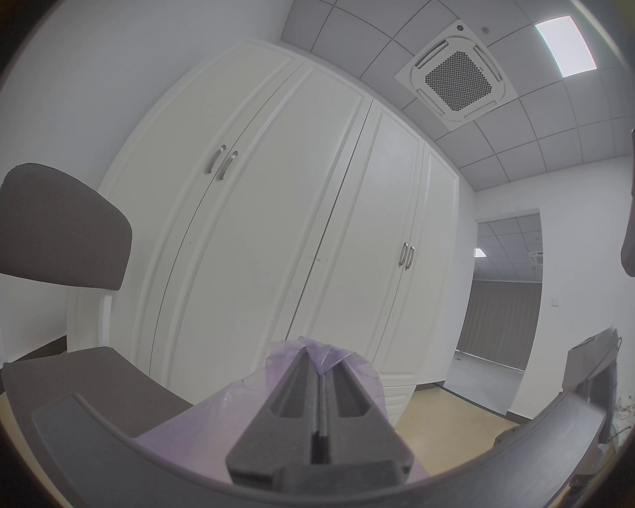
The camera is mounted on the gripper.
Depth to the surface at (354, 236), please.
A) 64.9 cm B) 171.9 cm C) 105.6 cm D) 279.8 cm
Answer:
A
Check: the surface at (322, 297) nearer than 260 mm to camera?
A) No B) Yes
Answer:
A
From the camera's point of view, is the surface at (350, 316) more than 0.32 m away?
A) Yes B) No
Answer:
A
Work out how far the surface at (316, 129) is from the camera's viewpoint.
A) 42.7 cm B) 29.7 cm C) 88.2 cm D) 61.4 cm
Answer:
D
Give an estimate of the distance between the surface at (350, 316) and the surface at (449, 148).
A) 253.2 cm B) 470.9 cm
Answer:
A
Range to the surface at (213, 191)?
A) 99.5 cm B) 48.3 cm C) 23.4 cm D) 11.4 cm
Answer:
B
